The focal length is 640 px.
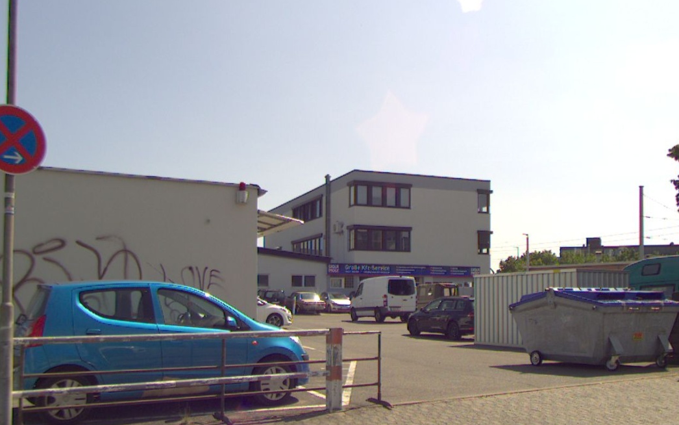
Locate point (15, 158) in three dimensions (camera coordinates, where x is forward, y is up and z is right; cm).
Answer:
(576, 45, -288)

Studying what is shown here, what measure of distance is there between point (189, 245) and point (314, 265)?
1512 inches

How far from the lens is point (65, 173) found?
11.1m

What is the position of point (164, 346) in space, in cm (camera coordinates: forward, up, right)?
(695, -141, -193)

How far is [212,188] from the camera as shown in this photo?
12.0m

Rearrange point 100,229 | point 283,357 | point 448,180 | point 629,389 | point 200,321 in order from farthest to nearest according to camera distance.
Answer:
point 448,180, point 100,229, point 629,389, point 283,357, point 200,321

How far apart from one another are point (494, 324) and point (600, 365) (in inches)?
307

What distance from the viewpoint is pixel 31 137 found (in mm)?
5906

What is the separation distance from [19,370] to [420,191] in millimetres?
49186

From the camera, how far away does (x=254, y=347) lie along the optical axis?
7528 mm

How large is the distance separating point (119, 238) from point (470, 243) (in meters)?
46.5

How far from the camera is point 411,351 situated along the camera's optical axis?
48.2 feet

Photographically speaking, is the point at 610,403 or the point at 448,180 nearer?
the point at 610,403

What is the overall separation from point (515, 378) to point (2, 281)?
8418mm

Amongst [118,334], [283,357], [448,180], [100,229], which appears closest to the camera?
[118,334]

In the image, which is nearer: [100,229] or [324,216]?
[100,229]

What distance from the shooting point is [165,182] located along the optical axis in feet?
38.4

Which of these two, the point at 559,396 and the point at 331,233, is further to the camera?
the point at 331,233

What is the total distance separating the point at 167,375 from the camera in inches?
275

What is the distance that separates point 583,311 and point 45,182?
31.6 feet

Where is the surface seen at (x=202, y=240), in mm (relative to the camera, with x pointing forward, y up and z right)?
(11866, -502, -2552)

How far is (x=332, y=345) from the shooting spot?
7348 mm

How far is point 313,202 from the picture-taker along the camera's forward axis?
61092 millimetres
